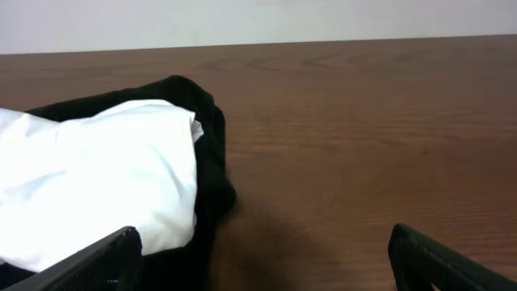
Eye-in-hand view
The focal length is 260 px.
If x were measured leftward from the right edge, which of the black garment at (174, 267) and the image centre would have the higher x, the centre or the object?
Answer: The object.
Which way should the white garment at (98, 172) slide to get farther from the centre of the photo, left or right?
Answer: Left.
